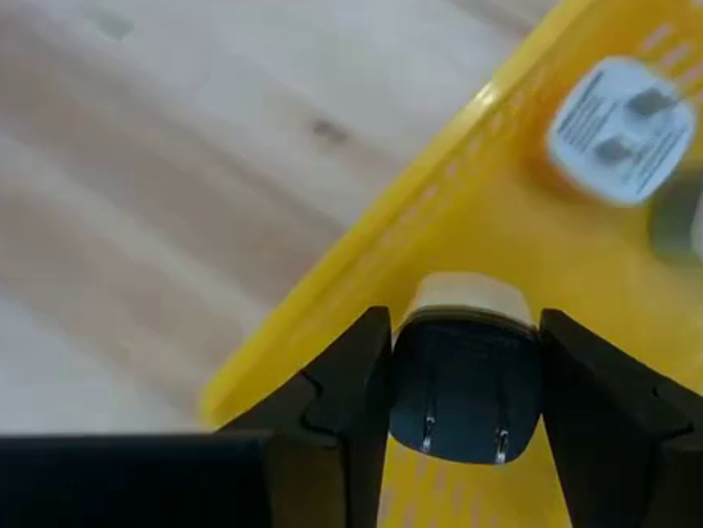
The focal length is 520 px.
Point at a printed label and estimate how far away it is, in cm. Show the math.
Position in the image: (619, 130)
Edge pixels: (583, 189), (658, 76)
Size in the image = sqrt((658 - 583)**2 + (189 - 76)**2) = 136 px
True size ~ 3.1 cm
Depth = focal length * true size / size in the image = 520 * 3.1 / 136 = 11.9 cm
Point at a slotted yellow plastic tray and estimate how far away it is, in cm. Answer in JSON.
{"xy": [382, 272], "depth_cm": 16.0}
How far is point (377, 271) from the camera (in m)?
0.16
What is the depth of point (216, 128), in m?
0.16
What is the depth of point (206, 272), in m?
0.17
